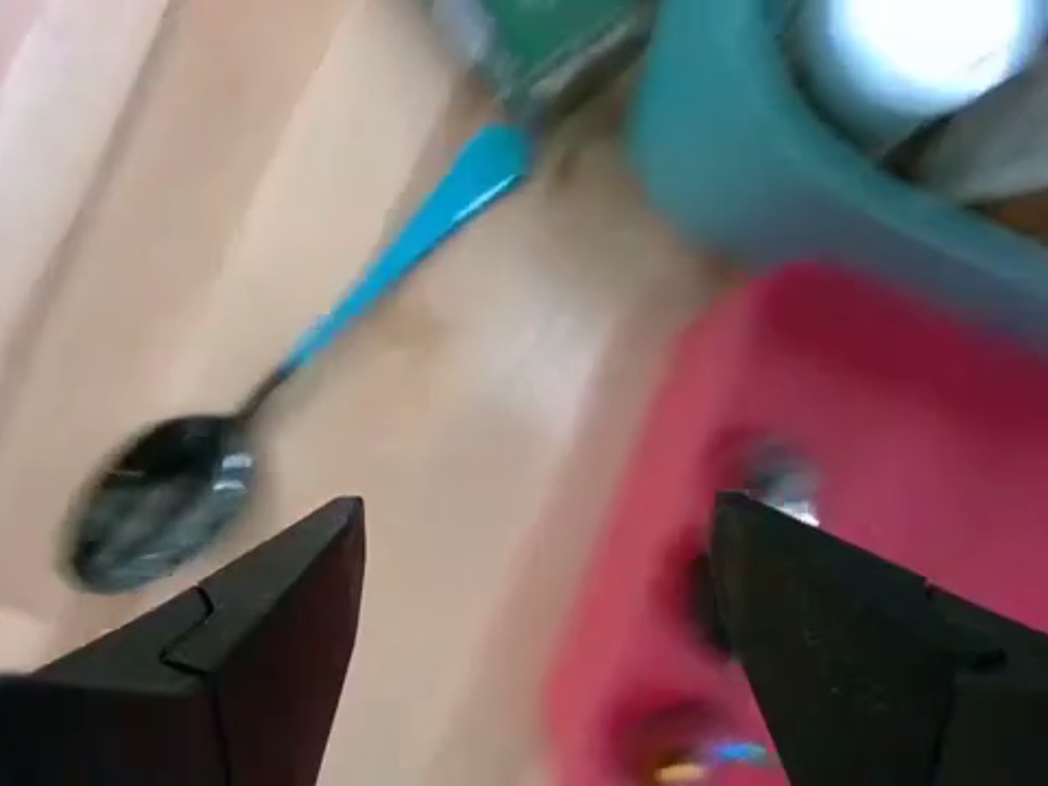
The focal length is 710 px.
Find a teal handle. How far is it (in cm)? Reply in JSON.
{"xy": [492, 164], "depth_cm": 24.1}
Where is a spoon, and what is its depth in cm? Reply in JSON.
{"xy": [160, 501], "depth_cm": 21.6}
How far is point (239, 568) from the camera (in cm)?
7.9
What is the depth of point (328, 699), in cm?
8.7
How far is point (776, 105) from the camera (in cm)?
13.9
